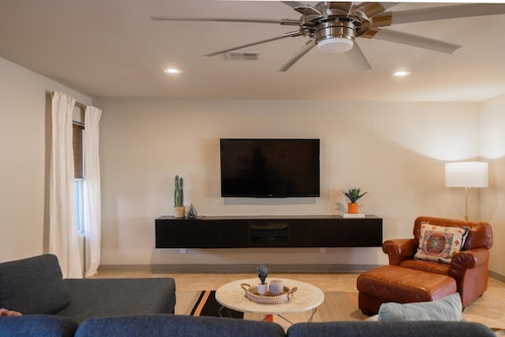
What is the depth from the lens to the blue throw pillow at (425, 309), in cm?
147.4
